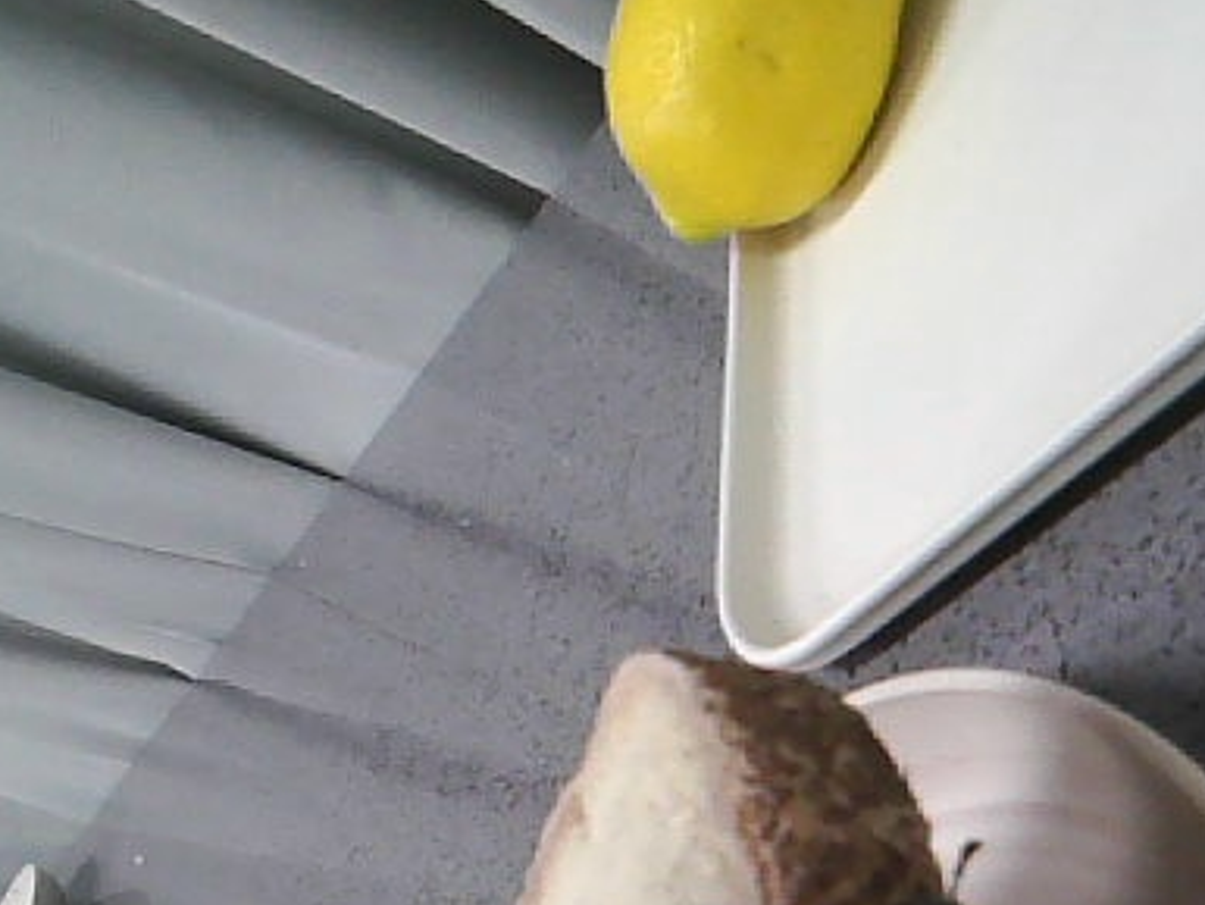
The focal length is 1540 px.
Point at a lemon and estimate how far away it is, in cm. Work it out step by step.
Pixel: (755, 17)
Edges: (608, 65), (890, 65)
Size in pixels = 890 − 608 = 282 px
Physical size ≈ 6.3 cm
Depth = focal length × physical size / size in pixels = 1540 × 6.3 / 282 = 34.4 cm
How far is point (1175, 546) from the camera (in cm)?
22.6
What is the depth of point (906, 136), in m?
0.349
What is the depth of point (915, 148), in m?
0.342
